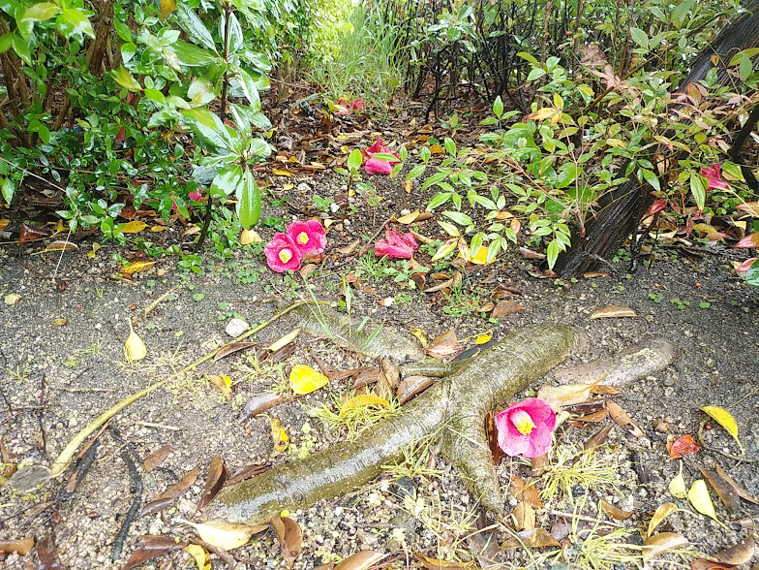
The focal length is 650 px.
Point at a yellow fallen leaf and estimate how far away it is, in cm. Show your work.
Location: (225, 532)
Opposite edges: (174, 520), (263, 529)
Span in the image = √((263 - 174)² + (529 - 520)²) = 89 px
Real span ≈ 8.3 cm
Depth = focal length × real span / span in the image = 650 × 8.3 / 89 = 60.6 cm
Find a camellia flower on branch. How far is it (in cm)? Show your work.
Location: (526, 427)
Opposite edges: (502, 449), (550, 406)
Span in the image = √((550 - 502)² + (449 - 406)²) = 64 px
Real span ≈ 6.5 cm
Depth = focal length × real span / span in the image = 650 × 6.5 / 64 = 66.0 cm
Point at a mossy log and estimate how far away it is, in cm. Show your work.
Location: (413, 426)
Opposite edges: (210, 516), (585, 344)
Span in the image = √((585 - 210)² + (516 - 344)²) = 413 px
Real span ≈ 43.5 cm
Depth = focal length × real span / span in the image = 650 × 43.5 / 413 = 68.5 cm
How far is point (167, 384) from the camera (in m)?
0.741
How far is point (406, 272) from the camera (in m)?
0.917
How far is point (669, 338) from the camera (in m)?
0.791
